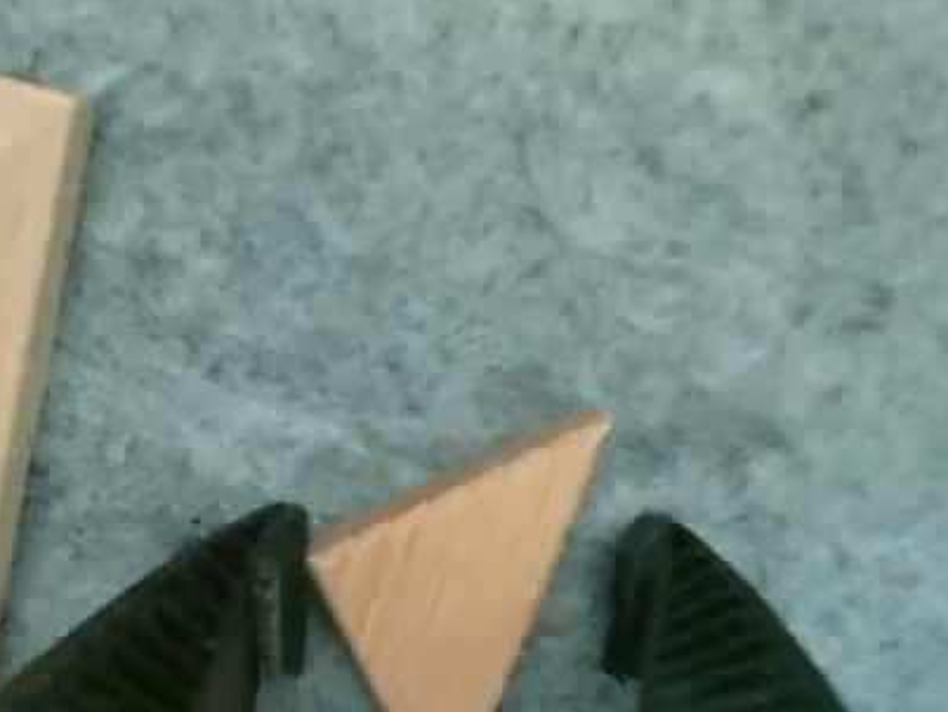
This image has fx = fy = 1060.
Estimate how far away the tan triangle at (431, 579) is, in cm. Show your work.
Actual size ~ 2.2 cm
Endpoints: (321, 535), (531, 620)
Size in the image = sqrt((531 - 321)**2 + (620 - 535)**2) = 227 px
Depth = focal length * actual size / size in the image = 1060 * 2.2 / 227 = 10.3 cm
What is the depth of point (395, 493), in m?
0.110
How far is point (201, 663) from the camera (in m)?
0.095
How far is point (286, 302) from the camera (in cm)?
10.7
